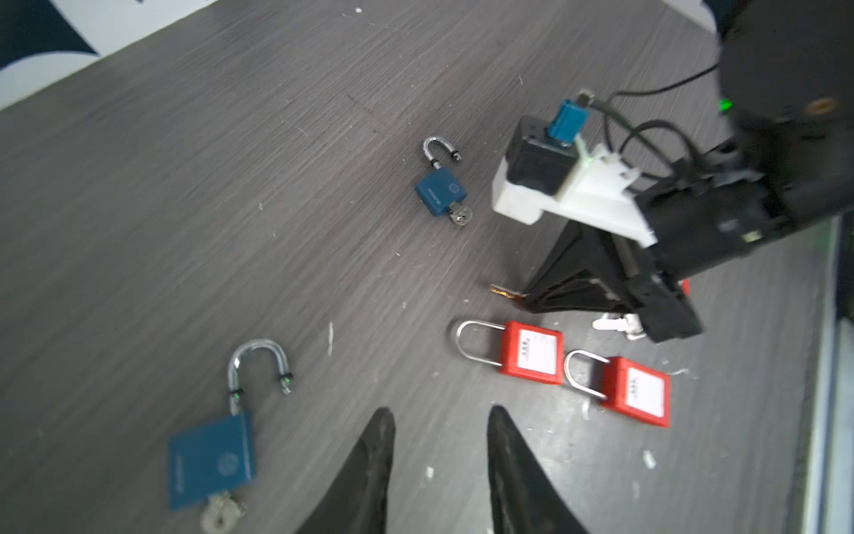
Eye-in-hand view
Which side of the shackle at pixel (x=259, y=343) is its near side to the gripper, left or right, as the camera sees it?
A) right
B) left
A
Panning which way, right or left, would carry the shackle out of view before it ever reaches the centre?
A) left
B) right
B
